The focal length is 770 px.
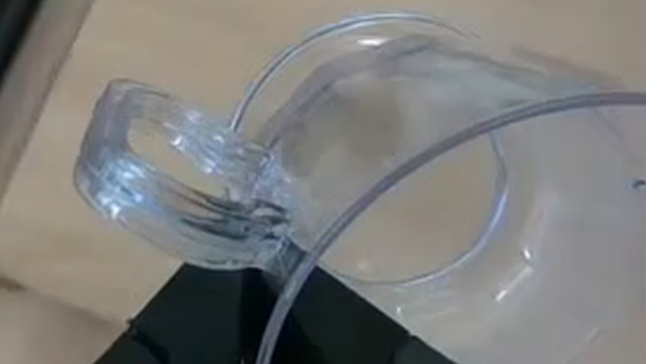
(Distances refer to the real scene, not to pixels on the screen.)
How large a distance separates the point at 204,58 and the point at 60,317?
0.430 feet

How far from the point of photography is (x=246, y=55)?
316 mm

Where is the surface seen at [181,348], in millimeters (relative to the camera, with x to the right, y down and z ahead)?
(-13, 15, 70)

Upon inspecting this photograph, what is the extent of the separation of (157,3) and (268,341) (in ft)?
0.84

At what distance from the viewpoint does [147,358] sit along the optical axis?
68mm

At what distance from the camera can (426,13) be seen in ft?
1.06

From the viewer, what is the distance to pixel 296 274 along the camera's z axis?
0.09 metres

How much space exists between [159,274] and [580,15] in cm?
19.6

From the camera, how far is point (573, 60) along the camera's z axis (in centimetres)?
32.0

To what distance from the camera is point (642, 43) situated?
322 millimetres

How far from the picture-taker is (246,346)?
0.09m

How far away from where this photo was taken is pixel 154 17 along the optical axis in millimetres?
318

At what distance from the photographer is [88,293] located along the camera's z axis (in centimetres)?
28.7

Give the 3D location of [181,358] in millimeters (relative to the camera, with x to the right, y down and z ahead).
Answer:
(-13, 16, 68)

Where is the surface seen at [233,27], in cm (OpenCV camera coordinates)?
(-3.8, -6.5, 31.9)
